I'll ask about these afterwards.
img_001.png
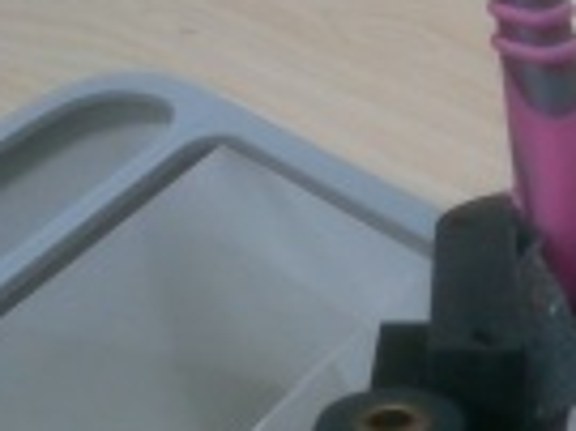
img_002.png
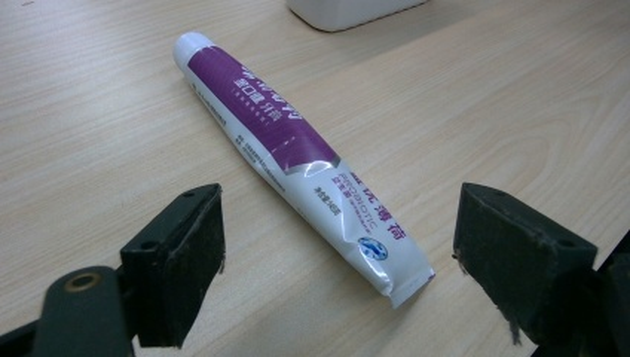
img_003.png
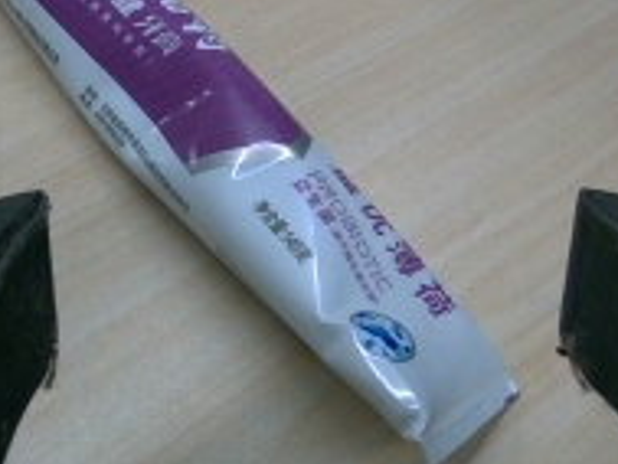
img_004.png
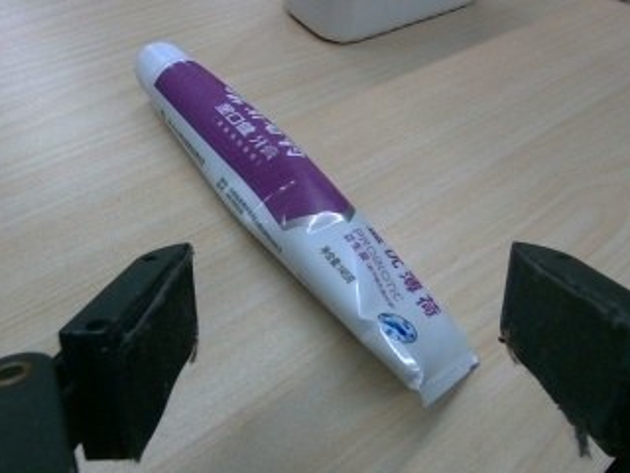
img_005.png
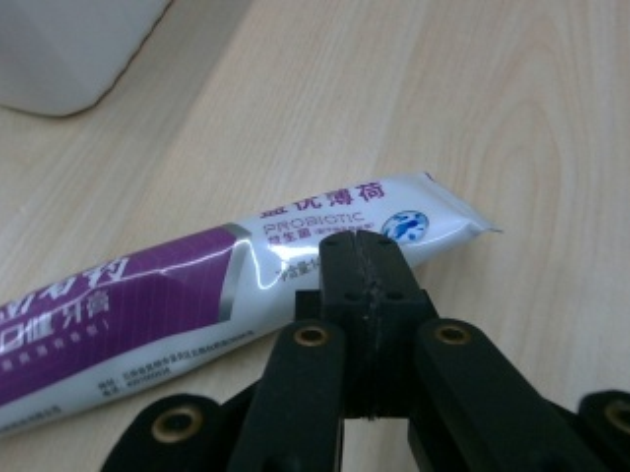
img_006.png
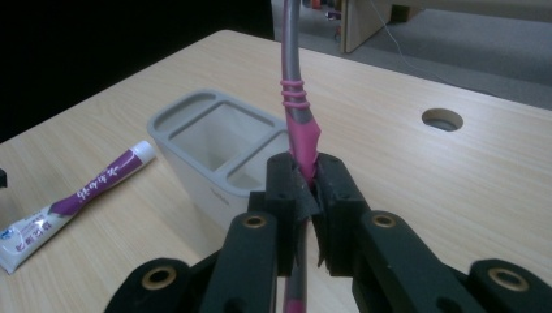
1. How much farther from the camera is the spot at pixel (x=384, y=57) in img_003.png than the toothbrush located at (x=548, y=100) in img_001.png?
115 millimetres
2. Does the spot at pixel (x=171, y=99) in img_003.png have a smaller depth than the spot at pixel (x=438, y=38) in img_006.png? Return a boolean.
true
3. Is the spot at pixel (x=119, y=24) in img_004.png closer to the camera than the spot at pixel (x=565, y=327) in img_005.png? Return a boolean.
false
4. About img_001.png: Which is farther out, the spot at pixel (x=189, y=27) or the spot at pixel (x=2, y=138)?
the spot at pixel (x=189, y=27)
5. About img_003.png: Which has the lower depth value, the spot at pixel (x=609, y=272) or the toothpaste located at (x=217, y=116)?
the spot at pixel (x=609, y=272)
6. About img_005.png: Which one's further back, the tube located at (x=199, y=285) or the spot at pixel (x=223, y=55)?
the spot at pixel (x=223, y=55)
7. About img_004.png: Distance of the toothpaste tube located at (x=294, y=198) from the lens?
about 156 millimetres
